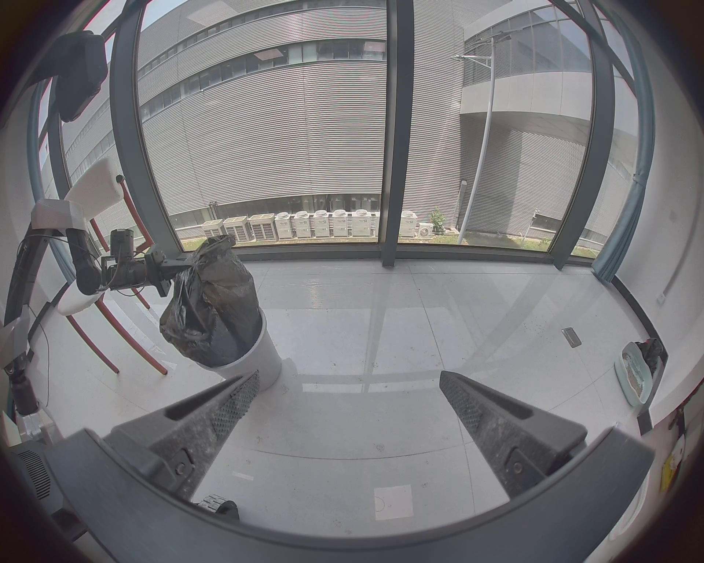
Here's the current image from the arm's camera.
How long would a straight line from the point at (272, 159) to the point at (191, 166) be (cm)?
approx. 50.0 cm

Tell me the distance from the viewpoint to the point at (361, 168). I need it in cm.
approx. 84.9 cm

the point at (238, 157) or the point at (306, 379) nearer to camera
the point at (306, 379)

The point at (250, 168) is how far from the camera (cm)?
approx. 81.2 cm

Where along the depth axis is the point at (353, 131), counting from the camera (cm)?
approx. 73.3 cm

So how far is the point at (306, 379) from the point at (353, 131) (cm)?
approx. 103.3 cm

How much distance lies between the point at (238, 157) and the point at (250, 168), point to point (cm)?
approx. 8.5 cm

